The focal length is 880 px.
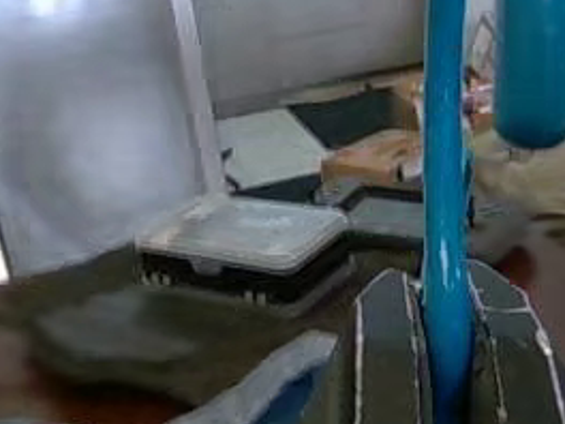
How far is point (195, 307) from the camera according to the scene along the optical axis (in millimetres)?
634

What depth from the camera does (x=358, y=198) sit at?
0.751 m

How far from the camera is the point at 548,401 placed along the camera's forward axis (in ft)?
0.252

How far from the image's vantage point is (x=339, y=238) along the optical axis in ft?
2.082

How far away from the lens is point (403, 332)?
8.8 cm

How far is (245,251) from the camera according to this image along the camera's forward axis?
24.01 inches

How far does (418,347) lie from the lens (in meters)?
0.086

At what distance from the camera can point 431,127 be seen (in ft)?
0.313
